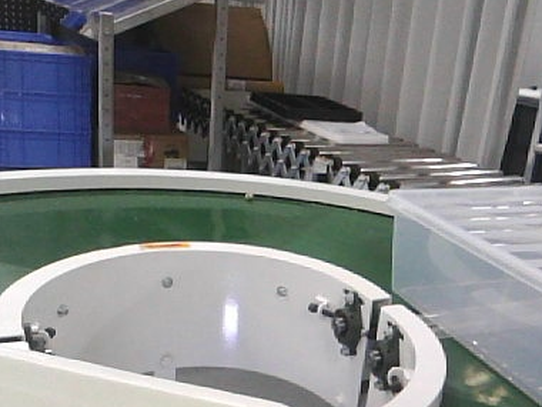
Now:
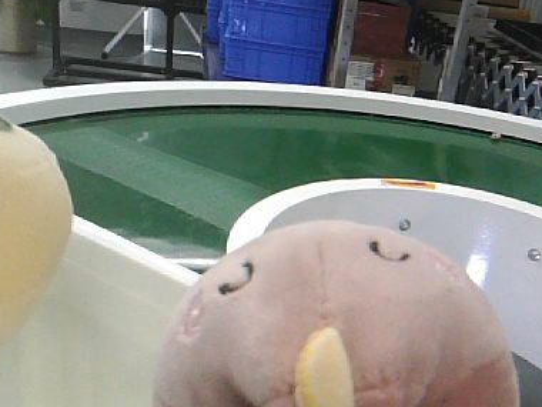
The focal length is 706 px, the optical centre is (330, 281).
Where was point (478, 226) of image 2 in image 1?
[230, 274]
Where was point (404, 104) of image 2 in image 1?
[161, 177]
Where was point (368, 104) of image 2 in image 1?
[127, 180]
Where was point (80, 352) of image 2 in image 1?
out of view
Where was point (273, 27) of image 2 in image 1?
[34, 115]
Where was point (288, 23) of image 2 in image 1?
[50, 110]
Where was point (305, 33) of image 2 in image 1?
[69, 118]
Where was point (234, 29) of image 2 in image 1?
out of view
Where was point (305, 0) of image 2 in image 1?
[64, 88]
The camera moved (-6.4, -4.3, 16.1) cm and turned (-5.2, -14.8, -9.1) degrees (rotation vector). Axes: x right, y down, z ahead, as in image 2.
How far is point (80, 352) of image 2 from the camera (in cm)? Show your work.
In image 1: out of view, so can't triangulate
Depth ≈ 42.3 cm
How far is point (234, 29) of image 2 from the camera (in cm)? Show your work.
In image 1: out of view, so can't triangulate
Depth ≈ 297.9 cm
